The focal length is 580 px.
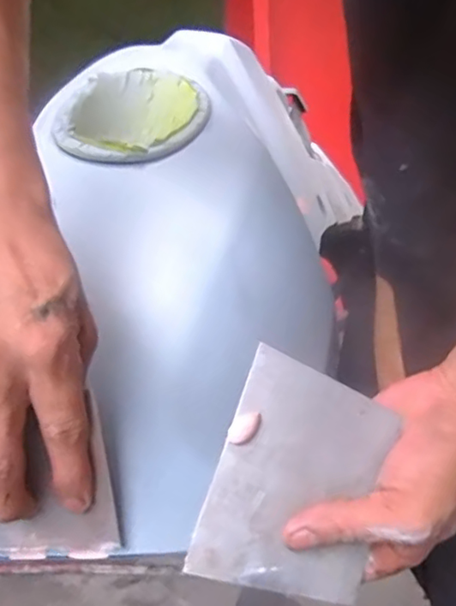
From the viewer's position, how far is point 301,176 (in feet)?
2.409

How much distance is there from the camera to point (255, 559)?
307mm

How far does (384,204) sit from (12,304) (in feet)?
0.786

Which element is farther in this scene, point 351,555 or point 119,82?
point 119,82

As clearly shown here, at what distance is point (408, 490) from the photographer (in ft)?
0.937

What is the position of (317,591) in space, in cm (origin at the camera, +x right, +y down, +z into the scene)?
(4.6, 14.9, 30.7)

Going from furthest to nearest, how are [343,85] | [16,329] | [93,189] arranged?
[343,85], [93,189], [16,329]

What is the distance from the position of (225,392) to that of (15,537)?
5.67 inches

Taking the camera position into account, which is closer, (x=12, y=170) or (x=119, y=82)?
(x=12, y=170)

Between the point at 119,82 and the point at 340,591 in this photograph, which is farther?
the point at 119,82

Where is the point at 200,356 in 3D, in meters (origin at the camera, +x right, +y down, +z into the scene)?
(-0.018, 0.035, 0.381)

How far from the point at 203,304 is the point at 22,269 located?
137 mm

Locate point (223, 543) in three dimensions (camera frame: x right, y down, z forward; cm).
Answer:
(-0.2, 12.5, 30.7)

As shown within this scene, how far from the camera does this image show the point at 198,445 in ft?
1.172

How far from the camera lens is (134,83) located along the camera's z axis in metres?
0.581

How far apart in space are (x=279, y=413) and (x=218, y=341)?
8.6 cm

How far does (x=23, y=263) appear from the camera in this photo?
29.5 cm

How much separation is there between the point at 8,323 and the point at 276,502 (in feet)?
0.541

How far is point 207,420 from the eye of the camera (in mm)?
366

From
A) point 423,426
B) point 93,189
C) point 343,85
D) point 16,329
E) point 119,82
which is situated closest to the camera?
point 16,329

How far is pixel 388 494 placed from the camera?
29.0cm

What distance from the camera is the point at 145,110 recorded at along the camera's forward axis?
579 mm

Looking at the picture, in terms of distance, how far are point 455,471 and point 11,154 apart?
0.917 feet
